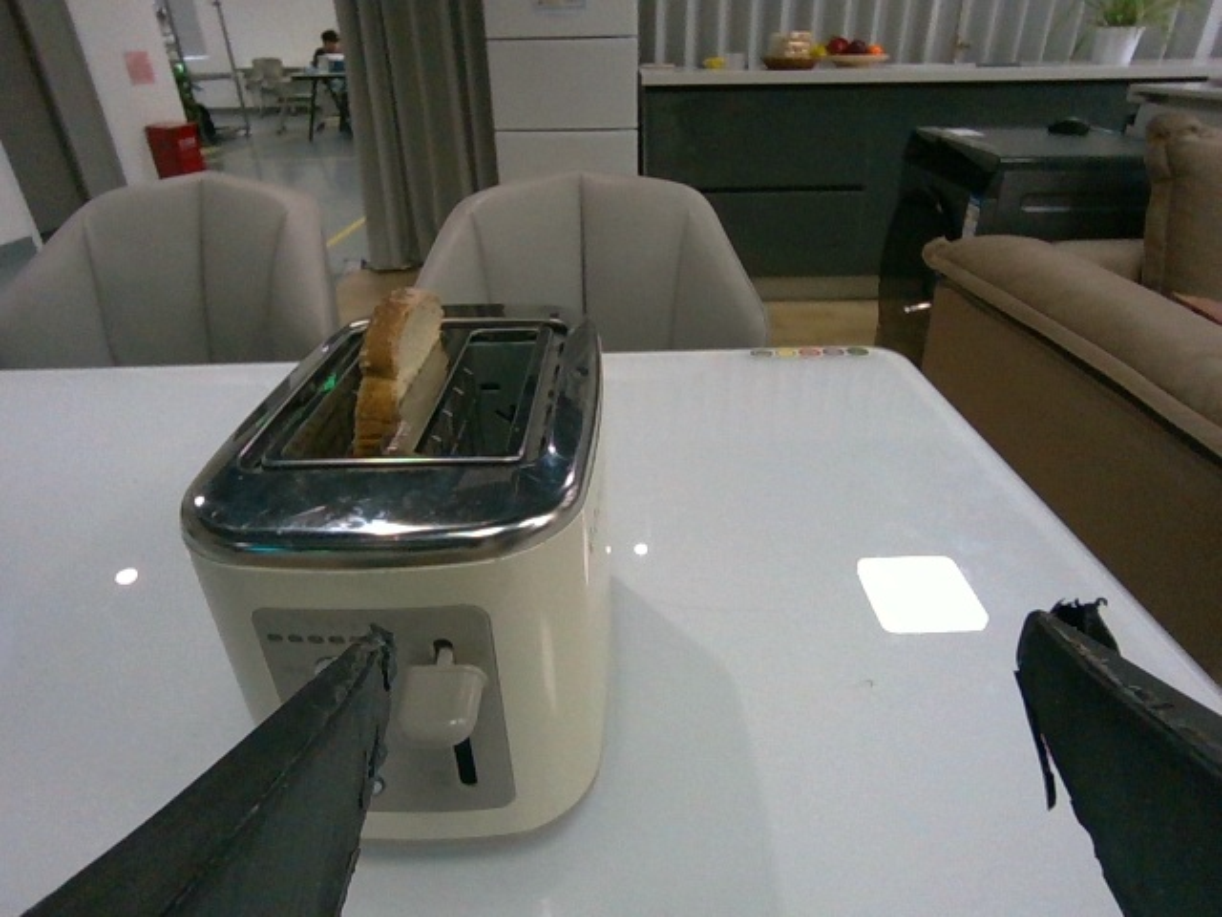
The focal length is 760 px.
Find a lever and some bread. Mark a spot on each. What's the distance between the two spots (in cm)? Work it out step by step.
Lever: at (443, 698), depth ≈ 25.3 cm
Bread: at (396, 365), depth ≈ 32.8 cm
Gap across the image ≈ 12.7 cm
Depth gap = 32.8 - 25.3 = 7.5 cm
Distance = sqrt(gap across the image^2 + depth gap^2) = sqrt(12.7^2 + 7.5^2) = 14.7 cm
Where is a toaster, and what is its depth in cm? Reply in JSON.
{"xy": [411, 575], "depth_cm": 25.3}
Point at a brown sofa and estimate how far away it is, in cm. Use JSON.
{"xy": [1089, 325], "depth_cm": 116.9}
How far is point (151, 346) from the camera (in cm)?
107.4
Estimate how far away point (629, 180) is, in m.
1.02
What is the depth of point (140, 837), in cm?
6.6
